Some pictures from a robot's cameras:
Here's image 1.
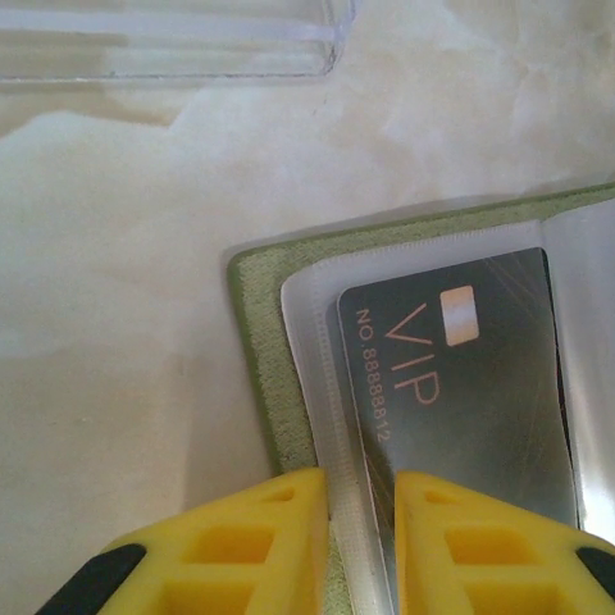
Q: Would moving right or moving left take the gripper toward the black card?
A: Right.
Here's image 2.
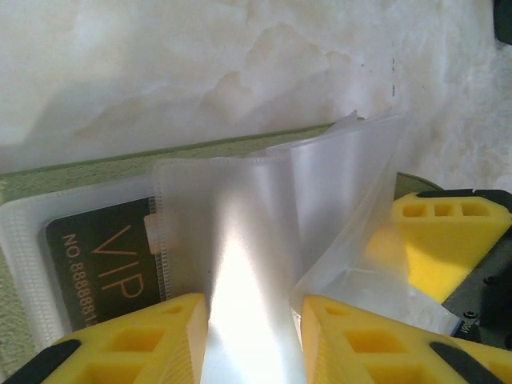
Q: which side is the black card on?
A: Left.
